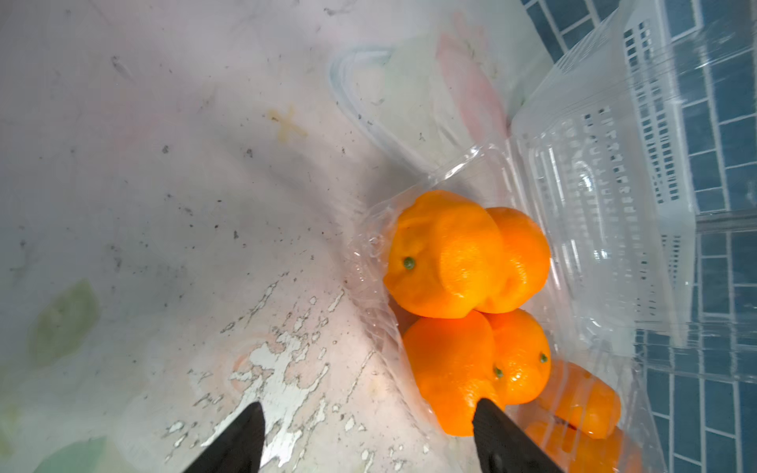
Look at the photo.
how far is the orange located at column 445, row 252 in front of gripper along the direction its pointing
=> 6 cm
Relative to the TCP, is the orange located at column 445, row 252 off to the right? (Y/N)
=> Y
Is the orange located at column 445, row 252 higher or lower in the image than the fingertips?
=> higher
